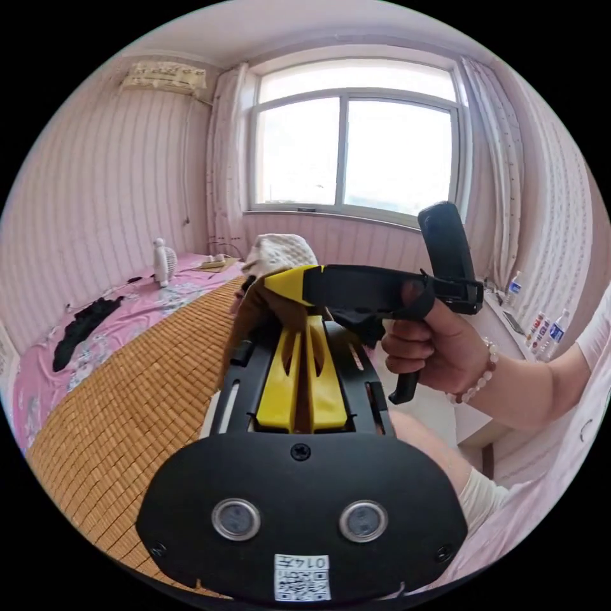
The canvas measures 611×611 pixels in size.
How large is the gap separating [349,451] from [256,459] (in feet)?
0.10

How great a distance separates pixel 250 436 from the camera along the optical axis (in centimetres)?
4.9

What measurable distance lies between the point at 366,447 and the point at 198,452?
0.181ft

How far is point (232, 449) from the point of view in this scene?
44 mm

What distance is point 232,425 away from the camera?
56 mm

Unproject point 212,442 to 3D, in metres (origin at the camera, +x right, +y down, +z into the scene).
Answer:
(-0.031, 0.043, 0.045)

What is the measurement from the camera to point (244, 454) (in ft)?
0.14

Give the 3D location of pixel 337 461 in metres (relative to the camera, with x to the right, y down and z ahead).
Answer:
(0.009, 0.045, 0.043)

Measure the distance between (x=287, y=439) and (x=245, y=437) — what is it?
0.01 metres

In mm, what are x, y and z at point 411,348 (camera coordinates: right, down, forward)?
(91, 31, 139)

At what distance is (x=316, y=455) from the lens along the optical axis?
1.77 inches

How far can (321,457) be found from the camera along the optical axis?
0.04 meters

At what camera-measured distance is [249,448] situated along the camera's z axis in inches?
1.79

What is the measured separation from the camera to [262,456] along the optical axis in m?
0.04

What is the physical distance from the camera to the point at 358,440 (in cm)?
4.9
